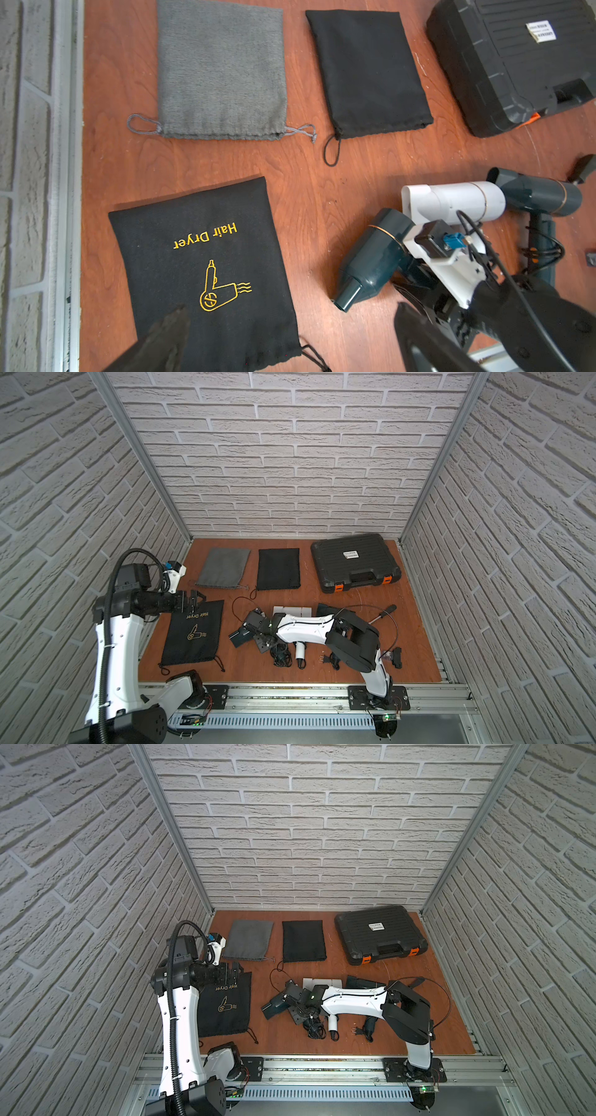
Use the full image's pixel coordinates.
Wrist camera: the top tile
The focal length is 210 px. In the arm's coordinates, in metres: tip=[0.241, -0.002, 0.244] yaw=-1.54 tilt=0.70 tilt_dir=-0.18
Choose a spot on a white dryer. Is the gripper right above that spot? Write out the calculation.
White dryer: at (459, 203)
Where the gripper would land: (267, 261)
Offset right in the image ≈ 0.292 m
Offset up in the image ≈ 0.079 m
Image right, in the arm's axes = (cos(yaw), sin(yaw)) = (cos(-1.54), sin(-1.54)) = (0.031, -1.000)
Image up, in the arm's axes = (-sin(yaw), cos(yaw)) = (1.000, 0.031)
Move = offset right · image right + offset up · image up = 0.292 · (0.031, -1.000) + 0.079 · (1.000, 0.031) = (0.088, -0.290) m
Goal = tip + move = (0.241, -0.002) + (0.088, -0.290) = (0.329, -0.292) m
Length of the move = √(0.088² + (-0.290)²) = 0.303 m
Lined up (within 0.02 m)? 0.303 ≥ 0.02, so no
